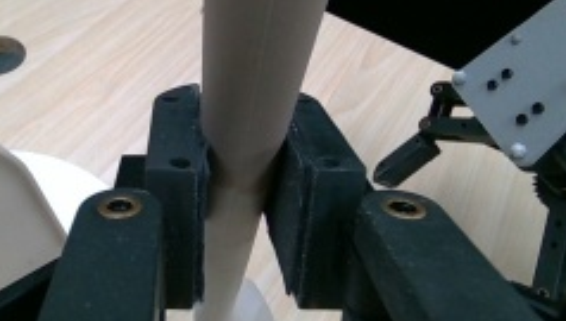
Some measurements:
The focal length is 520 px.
Operator: Depth estimate for the surface at <179, 291>, please. Round it.
Robot: 9 cm
Operator: Estimate how far from the lens the surface at <105, 262> is. Round it.
Robot: 6 cm
Operator: depth of the surface at <298, 265>
Round it.
Robot: 9 cm
Operator: what's the real distance the surface at <298, 265> to the surface at <105, 262>
Round it.
Robot: 4 cm
Operator: Is the surface at <500, 77> farther from the camera than the surface at <29, 58>? True or false?
Robot: false
Operator: What is the depth value of the surface at <265, 162>? Round it.
Robot: 9 cm
Operator: how far the surface at <500, 77> from the surface at <386, 67>
Round it.
Robot: 28 cm
